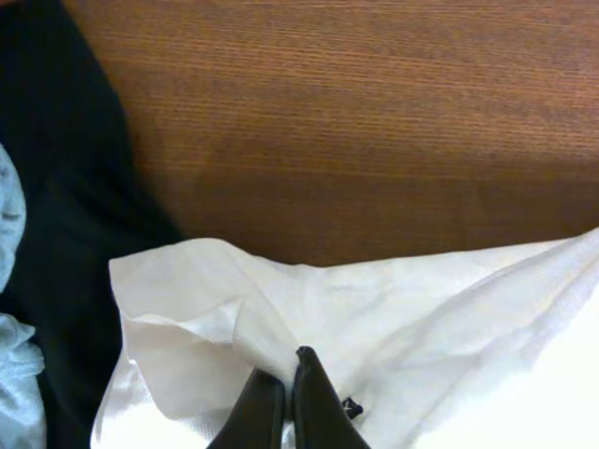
| camera-to-spot at pixel column 436, row 309 distance (mm) | 207 |
| 3D dist the spot at pixel column 136, row 75 to the spot at pixel column 360, row 213 (mm) | 140 |
| the spot at pixel column 458, row 185–the spot at pixel column 155, row 18 distance (mm) | 187 |
| distance from camera to the spot at pixel column 155, row 18 (mm) | 211 |
| distance camera to the spot at pixel column 458, row 185 (mm) | 226 |
| camera-to-spot at pixel column 136, row 75 distance (mm) | 212 |
